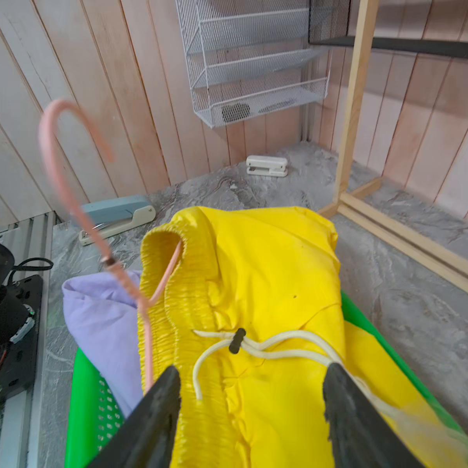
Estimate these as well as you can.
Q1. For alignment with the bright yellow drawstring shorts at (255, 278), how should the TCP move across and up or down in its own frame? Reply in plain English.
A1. In the end effector's frame, pointing the fingers straight at the bright yellow drawstring shorts at (255, 278) calls for a shift of 0.1 cm left and 7.2 cm down.

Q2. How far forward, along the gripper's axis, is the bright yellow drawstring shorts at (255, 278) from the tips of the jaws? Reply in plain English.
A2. In the gripper's forward direction, the gap from the tips to the bright yellow drawstring shorts at (255, 278) measures 15.6 cm.

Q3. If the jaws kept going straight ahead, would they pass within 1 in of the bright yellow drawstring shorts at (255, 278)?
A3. No

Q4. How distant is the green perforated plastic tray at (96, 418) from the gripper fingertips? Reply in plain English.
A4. The separation between the fingertips and the green perforated plastic tray at (96, 418) measures 20.8 cm.

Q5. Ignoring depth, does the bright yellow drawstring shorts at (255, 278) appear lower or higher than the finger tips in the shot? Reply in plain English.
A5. The bright yellow drawstring shorts at (255, 278) is higher in the shot.

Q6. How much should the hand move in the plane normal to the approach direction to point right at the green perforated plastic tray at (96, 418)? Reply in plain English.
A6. To line the gripper up with the green perforated plastic tray at (96, 418) in its own frame, it should move 13.5 cm left and 14.3 cm down.

